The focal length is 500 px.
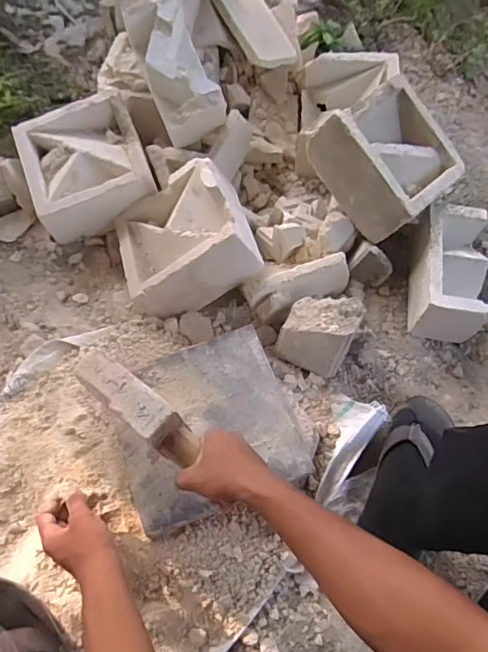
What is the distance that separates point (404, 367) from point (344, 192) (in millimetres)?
304

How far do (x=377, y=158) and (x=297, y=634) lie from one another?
703 millimetres

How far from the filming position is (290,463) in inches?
26.05

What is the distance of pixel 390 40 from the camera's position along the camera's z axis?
116.0cm

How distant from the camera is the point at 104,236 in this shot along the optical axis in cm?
94.3

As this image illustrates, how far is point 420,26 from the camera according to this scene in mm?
1181

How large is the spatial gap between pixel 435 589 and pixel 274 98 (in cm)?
98.0

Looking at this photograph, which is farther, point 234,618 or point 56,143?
point 56,143

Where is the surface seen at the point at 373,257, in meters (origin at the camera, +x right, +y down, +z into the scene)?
(0.218, -0.107, 0.852)

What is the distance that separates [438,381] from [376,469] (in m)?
0.210

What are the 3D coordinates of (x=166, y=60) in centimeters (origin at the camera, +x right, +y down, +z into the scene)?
(-12.4, -41.7, 87.6)

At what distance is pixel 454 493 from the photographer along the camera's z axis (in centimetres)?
46.8

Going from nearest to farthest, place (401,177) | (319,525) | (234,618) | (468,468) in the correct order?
(319,525), (468,468), (234,618), (401,177)

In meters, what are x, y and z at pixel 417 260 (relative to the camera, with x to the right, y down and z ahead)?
(0.296, -0.104, 0.865)

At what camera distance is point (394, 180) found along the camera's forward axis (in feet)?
2.637

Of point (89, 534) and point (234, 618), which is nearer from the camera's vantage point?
point (89, 534)

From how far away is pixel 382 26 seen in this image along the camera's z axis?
3.904 ft

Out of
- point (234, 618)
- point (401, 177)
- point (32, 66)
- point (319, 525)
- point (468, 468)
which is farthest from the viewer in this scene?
point (32, 66)

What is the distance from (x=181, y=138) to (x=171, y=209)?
126 millimetres

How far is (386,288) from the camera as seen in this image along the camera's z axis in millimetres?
899

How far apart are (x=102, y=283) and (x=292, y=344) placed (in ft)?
1.164

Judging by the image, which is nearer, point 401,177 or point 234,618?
point 234,618

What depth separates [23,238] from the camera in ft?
3.072
